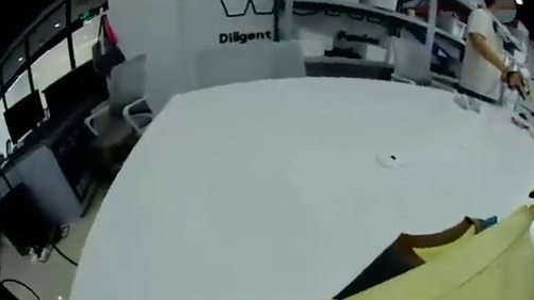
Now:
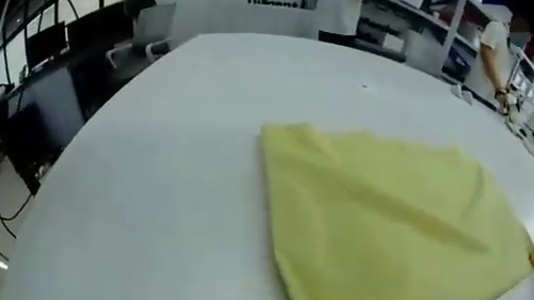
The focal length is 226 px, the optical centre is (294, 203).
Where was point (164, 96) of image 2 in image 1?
[145, 254]
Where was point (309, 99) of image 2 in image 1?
[344, 226]
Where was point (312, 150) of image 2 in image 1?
out of view
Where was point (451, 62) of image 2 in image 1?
[435, 58]
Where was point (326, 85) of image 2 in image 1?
[352, 177]
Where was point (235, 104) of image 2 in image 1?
[247, 272]
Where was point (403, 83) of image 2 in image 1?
[420, 122]
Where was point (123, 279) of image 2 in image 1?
out of view
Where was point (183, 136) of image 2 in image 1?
out of view
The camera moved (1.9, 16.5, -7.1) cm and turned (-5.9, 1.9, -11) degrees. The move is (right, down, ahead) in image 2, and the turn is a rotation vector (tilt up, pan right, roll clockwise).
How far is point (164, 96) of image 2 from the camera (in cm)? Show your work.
In image 1: (145, 254)
Lens distortion: too large to triangulate
Estimated depth ≈ 27.4 cm
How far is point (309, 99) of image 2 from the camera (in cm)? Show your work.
In image 1: (344, 226)
Lens distortion: too large to triangulate
Estimated depth ≈ 31.5 cm
